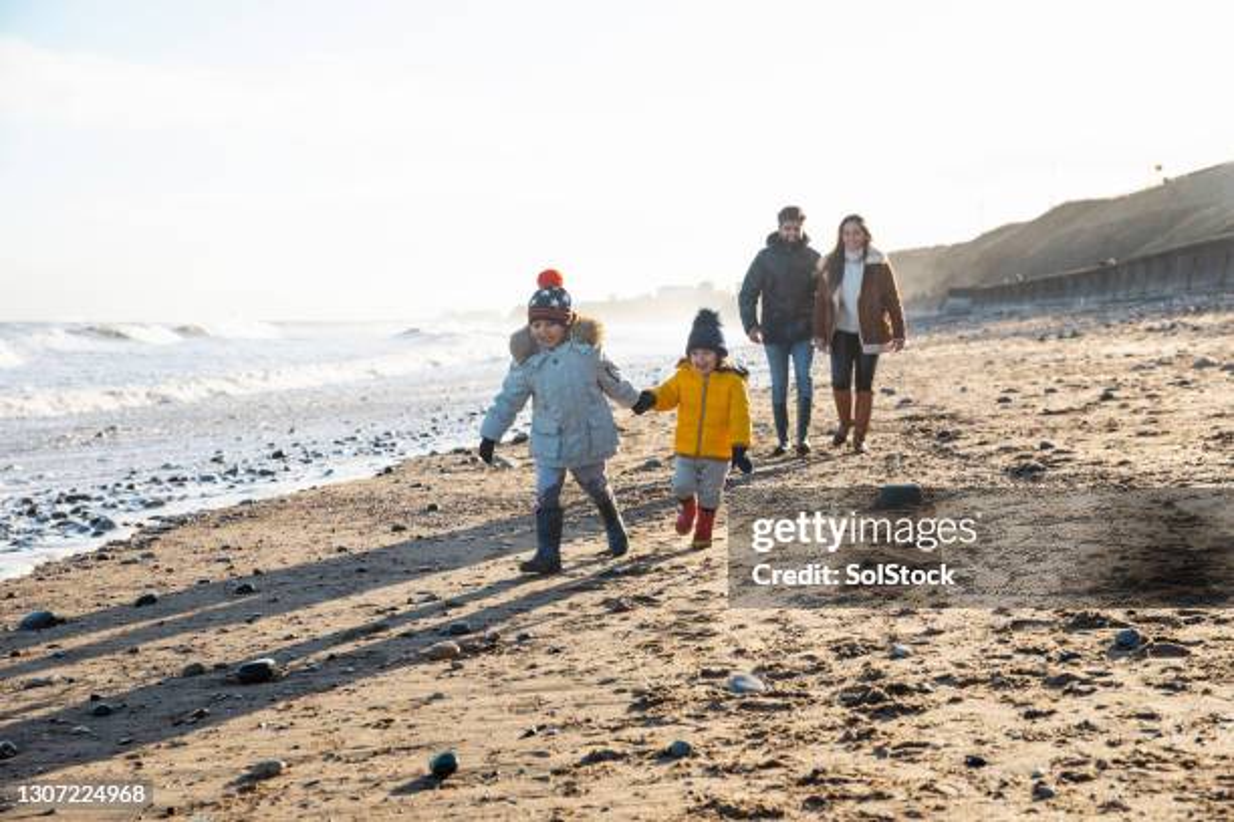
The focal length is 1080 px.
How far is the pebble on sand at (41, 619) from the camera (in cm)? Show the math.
Opposite edges: (17, 627), (64, 618)
True span ≈ 28.5 cm
Apparent span = √((64 − 17)² + (627 − 618)²) = 48 px
Depth = focal length × true span ÷ apparent span = 1080 × 28.5 ÷ 48 = 641.2 cm
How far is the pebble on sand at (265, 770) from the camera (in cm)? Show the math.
Opposite edges: (244, 775), (286, 765)
True span ≈ 15.4 cm
Apparent span = √((286 − 244)² + (775 − 765)²) = 43 px
Depth = focal length × true span ÷ apparent span = 1080 × 15.4 ÷ 43 = 386.8 cm
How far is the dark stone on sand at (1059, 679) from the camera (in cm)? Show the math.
Opposite edges: (1043, 682), (1079, 676)
True span ≈ 13.5 cm
Apparent span = √((1079 − 1043)² + (682 − 676)²) = 36 px
Depth = focal length × true span ÷ apparent span = 1080 × 13.5 ÷ 36 = 405.0 cm
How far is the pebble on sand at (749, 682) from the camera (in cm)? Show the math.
Opposite edges: (727, 684), (765, 684)
True span ≈ 15.4 cm
Apparent span = 765 − 727 = 38 px
Depth = focal length × true span ÷ apparent span = 1080 × 15.4 ÷ 38 = 437.7 cm
